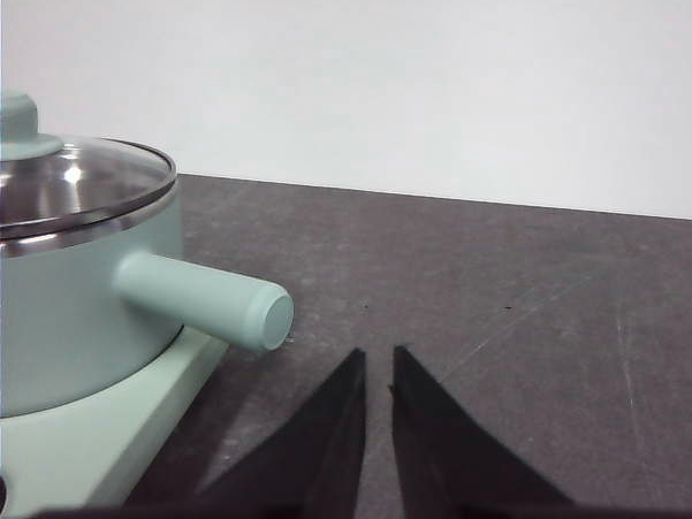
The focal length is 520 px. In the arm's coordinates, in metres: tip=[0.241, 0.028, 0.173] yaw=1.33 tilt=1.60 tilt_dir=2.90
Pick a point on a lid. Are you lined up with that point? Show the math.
Lid: at (65, 182)
Going straight down, the gripper lands: below the picture
Error right in the picture ≈ -0.163 m
Error up in the picture ≈ 0.159 m
Picture right, in the arm's axes = (cos(yaw), sin(yaw)) = (cos(1.33), sin(1.33)) = (0.238, 0.971)
Picture up, in the arm's axes = (-sin(yaw), cos(yaw)) = (-0.971, 0.238)
Move = error right × picture right + error up × picture up = -0.163 × (0.238, 0.971) + 0.159 × (-0.971, 0.238) = (-0.193, -0.120) m
Target = tip + move = (0.241, 0.028) + (-0.193, -0.120) = (0.048, -0.092) m
Distance to move = √((-0.193)² + (-0.120)²) = 0.227 m
Lined up (within 0.02 m)? 0.227 ≥ 0.02, so no
